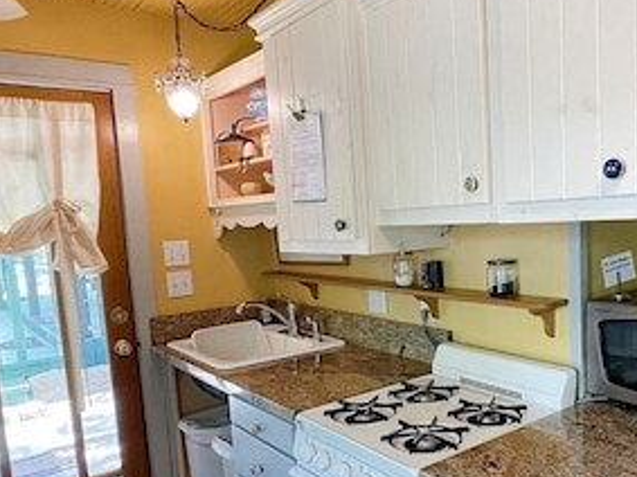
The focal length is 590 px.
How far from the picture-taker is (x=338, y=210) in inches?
79.5

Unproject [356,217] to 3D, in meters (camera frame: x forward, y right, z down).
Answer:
(1.95, 0.14, -0.06)

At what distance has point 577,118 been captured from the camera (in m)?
1.21

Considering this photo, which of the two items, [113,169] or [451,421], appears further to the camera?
[113,169]

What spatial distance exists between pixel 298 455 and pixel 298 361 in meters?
0.75

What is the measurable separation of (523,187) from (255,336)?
2055 millimetres

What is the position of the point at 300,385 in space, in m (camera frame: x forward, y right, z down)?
(2.08, -0.05, 0.53)

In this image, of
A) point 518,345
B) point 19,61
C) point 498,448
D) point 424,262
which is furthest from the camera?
point 19,61

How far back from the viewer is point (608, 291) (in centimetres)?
163

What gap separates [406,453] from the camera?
1397 mm

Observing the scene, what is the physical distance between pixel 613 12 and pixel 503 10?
0.28 m

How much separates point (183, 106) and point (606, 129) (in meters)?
1.72

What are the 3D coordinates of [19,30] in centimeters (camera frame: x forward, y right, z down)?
(264, -116, -81)

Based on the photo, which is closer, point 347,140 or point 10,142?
point 347,140

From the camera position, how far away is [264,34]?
93.0 inches

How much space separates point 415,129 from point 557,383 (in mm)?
845

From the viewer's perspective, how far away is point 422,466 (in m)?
1.31

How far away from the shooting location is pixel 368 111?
192 cm

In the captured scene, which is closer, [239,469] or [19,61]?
[239,469]

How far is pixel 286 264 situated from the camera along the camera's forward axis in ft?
10.2

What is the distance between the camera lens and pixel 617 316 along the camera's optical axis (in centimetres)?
147

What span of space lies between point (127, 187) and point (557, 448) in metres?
2.18

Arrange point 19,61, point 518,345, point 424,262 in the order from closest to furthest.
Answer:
point 518,345
point 424,262
point 19,61
